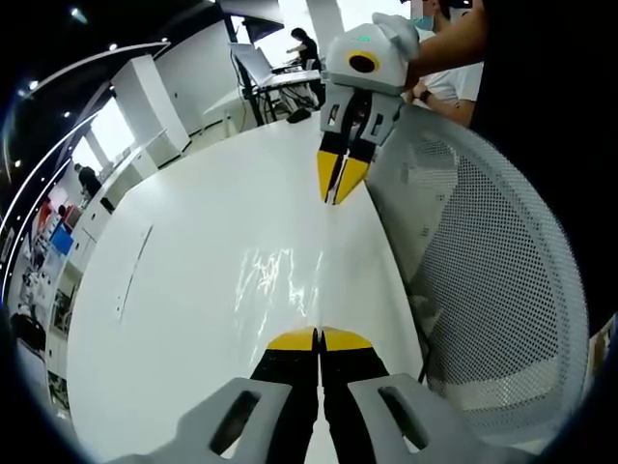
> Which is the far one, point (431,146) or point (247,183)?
point (247,183)
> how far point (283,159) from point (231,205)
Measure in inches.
7.0
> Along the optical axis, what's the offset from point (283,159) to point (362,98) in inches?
-12.2
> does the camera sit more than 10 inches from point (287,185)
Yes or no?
Yes
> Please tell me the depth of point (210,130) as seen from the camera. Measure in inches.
144.7
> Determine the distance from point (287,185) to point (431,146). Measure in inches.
11.2
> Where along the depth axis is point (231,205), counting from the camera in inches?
16.3
